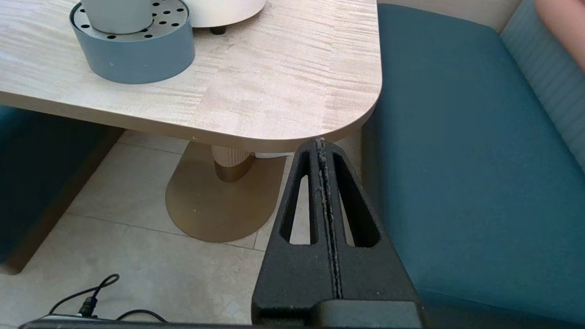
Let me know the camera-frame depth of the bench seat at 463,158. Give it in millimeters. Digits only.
771
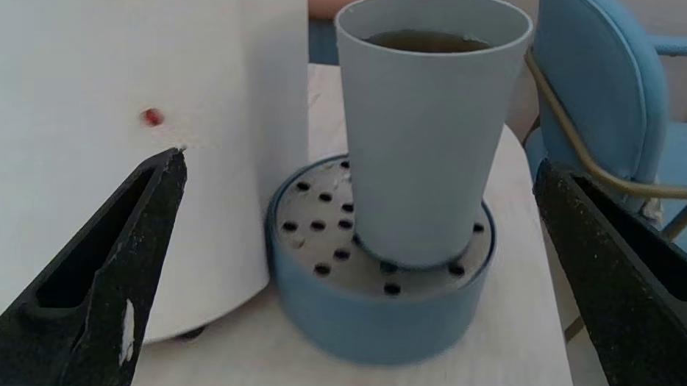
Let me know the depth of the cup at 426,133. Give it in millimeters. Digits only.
202
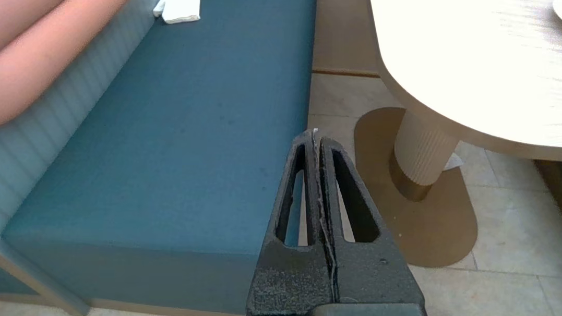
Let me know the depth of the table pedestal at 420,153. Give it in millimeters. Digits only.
1060
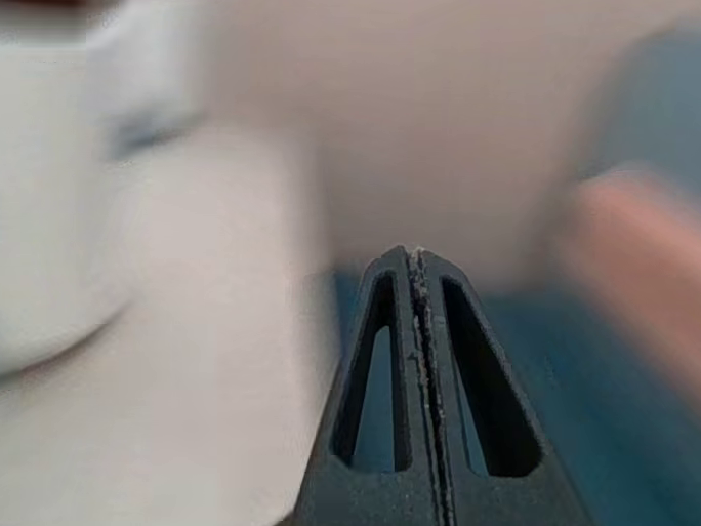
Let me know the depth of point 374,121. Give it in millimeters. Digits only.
1442
